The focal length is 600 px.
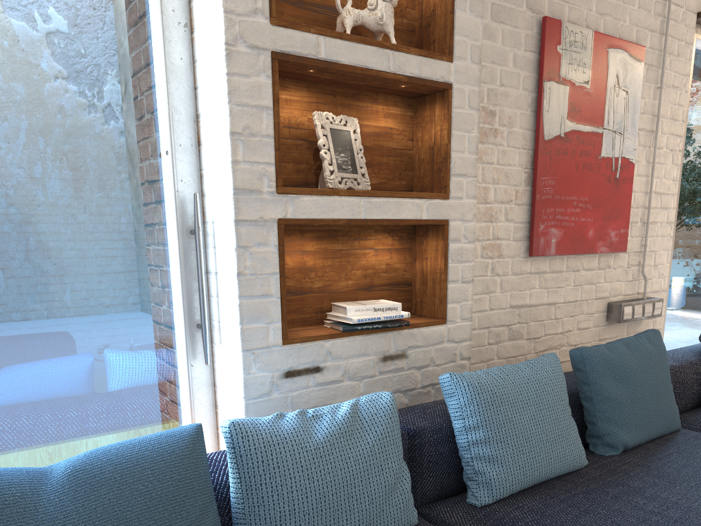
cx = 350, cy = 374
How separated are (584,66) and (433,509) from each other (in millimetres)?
2048

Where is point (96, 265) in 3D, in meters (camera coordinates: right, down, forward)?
(-0.73, -0.31, 1.72)

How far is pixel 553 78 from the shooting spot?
249 centimetres

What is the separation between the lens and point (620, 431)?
7.11 feet

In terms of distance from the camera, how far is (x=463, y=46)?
2001 mm

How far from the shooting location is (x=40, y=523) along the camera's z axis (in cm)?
113

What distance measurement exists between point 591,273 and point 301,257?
166 centimetres

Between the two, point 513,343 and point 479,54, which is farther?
point 513,343

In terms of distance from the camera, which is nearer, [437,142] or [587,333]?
[437,142]

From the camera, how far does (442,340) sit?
2194 mm

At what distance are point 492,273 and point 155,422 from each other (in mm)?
1496

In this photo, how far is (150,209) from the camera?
1776 mm

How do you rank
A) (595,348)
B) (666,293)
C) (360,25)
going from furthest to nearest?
(666,293) > (595,348) > (360,25)

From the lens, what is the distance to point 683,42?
9.98ft

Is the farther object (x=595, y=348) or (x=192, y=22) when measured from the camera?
(x=595, y=348)

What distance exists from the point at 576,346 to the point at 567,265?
1.38 ft

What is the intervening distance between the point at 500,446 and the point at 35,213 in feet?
4.82

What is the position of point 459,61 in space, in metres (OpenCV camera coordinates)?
(0.36, -1.05, 2.00)

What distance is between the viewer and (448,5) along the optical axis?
1949mm

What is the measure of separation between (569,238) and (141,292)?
1.92 meters

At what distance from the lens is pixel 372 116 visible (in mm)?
2048

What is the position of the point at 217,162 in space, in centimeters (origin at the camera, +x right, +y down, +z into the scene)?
(-37, -59, 168)

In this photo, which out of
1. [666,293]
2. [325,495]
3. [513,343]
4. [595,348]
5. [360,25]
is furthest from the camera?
[666,293]
